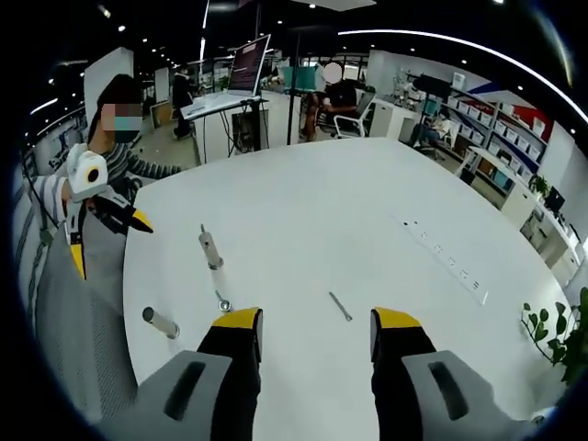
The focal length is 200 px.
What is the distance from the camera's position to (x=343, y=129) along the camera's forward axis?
202.0 cm

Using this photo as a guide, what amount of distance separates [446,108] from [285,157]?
5.42 meters

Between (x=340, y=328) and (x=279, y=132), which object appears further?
(x=279, y=132)

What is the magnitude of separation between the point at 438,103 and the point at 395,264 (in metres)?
4.53

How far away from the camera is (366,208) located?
16.77 inches

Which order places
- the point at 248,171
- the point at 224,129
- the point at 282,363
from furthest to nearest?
the point at 224,129
the point at 248,171
the point at 282,363

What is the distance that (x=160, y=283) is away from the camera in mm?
240

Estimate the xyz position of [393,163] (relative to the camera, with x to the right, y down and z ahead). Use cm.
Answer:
(32.4, -22.3, 64.6)

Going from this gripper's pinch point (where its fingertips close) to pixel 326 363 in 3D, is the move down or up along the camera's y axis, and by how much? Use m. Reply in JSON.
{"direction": "down", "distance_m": 0.109}

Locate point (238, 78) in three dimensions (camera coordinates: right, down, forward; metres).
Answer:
(-0.277, -0.594, 0.592)

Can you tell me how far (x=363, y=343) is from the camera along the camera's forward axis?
21.4 cm

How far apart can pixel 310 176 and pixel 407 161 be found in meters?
0.47

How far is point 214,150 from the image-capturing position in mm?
1837

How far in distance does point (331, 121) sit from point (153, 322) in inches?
89.00

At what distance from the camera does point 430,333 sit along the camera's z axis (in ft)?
0.72

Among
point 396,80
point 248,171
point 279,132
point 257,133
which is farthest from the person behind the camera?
point 396,80

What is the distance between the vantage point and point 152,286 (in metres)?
0.23

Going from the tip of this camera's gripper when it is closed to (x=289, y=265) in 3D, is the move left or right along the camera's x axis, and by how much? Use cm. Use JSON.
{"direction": "left", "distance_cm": 3.0}

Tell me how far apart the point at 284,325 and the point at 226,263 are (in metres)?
0.14

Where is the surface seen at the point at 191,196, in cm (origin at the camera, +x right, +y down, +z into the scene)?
(-27.7, -6.8, 40.7)

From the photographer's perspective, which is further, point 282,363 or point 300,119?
point 300,119

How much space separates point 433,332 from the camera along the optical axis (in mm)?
219

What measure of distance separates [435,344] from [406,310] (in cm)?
7.8

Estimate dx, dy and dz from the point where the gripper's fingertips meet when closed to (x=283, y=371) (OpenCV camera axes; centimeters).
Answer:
(-3.1, 11.4, 5.6)

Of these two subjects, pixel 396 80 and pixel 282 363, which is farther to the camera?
pixel 396 80

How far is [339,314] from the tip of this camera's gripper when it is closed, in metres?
0.14

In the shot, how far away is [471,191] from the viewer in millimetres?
605
